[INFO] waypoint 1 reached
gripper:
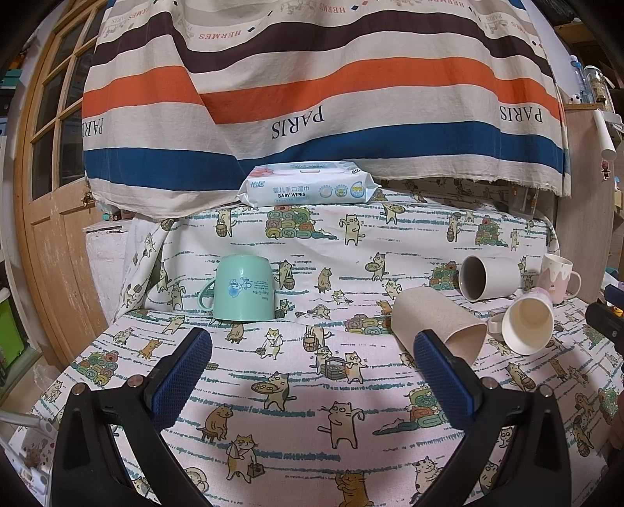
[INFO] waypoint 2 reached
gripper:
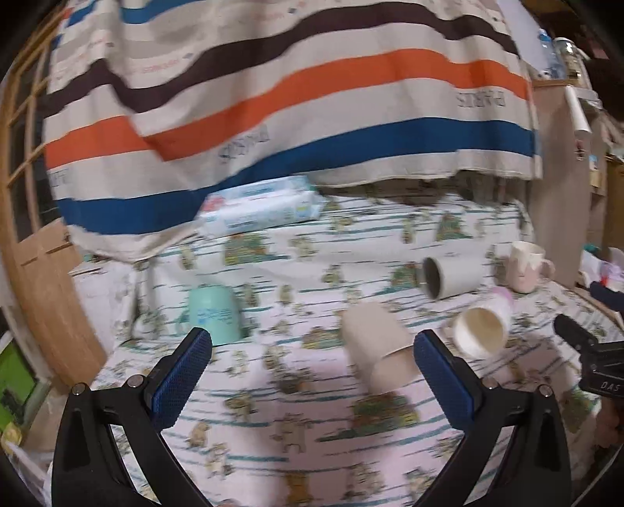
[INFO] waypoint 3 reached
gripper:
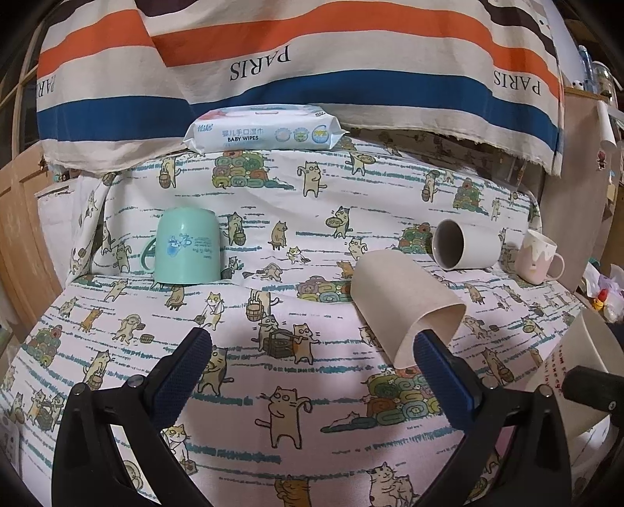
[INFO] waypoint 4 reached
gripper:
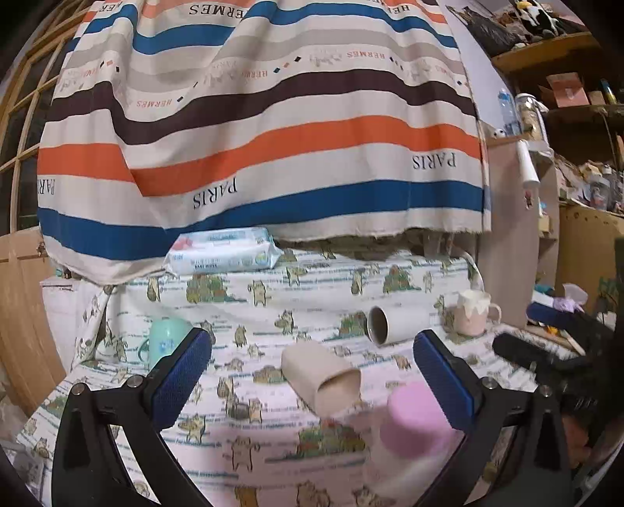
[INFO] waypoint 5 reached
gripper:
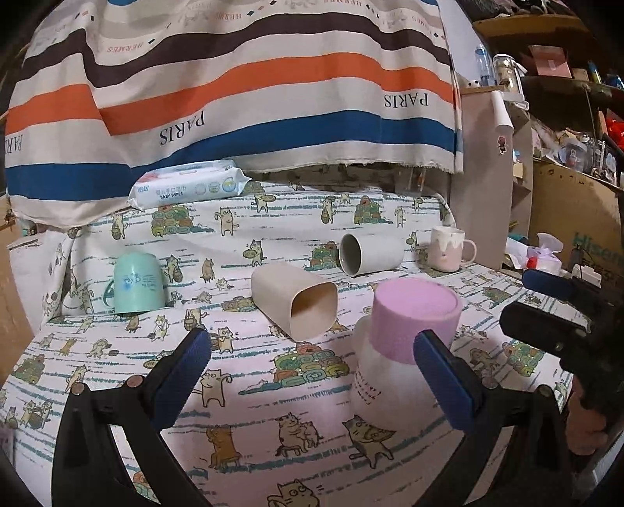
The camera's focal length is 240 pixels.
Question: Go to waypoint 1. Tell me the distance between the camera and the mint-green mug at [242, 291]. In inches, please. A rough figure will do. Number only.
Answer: 12

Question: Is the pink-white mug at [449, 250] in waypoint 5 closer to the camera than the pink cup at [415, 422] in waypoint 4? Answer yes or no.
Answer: No.

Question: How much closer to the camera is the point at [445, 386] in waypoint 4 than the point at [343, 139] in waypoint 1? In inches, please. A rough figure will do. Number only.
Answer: 13

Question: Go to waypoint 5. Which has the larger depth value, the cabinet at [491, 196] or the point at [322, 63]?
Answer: cabinet at [491, 196]

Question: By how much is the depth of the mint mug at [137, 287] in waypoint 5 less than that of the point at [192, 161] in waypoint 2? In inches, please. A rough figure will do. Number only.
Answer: 4

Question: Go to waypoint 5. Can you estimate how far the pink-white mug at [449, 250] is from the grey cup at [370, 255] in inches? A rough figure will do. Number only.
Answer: 8

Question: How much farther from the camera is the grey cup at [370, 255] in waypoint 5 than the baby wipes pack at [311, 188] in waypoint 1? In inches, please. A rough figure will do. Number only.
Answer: 3

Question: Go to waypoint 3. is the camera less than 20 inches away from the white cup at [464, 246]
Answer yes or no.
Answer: Yes.

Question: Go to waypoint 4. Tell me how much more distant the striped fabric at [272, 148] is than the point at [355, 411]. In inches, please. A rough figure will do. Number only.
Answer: 7

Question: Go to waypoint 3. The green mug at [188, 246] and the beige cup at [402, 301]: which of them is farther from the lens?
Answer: green mug

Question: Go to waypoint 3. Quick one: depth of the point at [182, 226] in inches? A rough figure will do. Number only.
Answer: 10

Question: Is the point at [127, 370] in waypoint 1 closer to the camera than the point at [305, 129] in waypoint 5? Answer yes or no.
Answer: Yes.

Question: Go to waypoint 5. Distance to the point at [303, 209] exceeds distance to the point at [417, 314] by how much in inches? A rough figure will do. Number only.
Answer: 12

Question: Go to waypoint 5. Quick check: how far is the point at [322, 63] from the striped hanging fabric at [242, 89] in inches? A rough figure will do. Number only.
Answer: 7

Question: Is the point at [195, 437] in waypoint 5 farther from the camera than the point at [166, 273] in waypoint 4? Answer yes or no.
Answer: No.

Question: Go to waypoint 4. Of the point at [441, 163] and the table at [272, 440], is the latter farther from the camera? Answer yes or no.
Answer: No.

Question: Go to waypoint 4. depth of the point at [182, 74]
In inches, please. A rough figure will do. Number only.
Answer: 14

